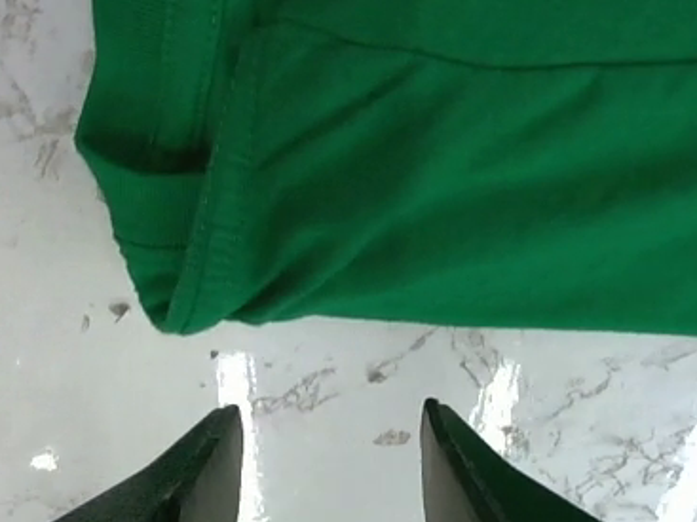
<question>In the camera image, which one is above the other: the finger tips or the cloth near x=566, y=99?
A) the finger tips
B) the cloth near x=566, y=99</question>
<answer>B</answer>
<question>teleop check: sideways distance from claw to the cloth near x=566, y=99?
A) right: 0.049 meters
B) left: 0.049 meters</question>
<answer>A</answer>
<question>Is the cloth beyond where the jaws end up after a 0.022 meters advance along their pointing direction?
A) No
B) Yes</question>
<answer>B</answer>
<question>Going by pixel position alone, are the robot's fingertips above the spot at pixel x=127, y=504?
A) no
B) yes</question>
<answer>B</answer>
